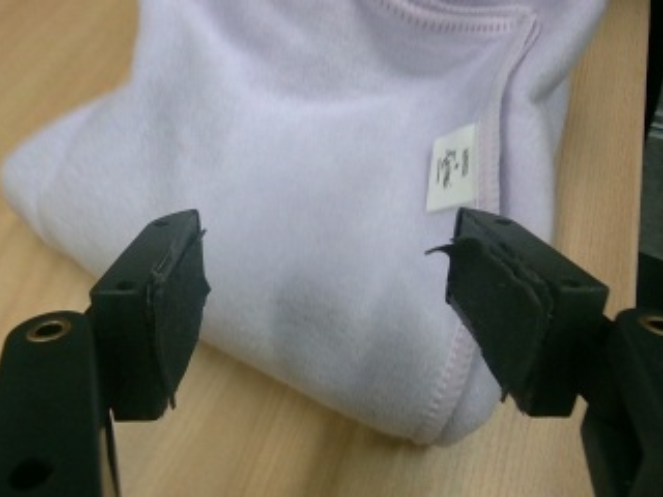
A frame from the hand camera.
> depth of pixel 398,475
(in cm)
That's 14.6cm.
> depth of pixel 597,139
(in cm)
That's 21.7cm.
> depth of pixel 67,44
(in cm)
That's 25.0cm.
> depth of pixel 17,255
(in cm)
That's 18.3cm.
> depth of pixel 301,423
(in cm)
That's 15.2cm.
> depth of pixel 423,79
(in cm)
That's 21.9cm.
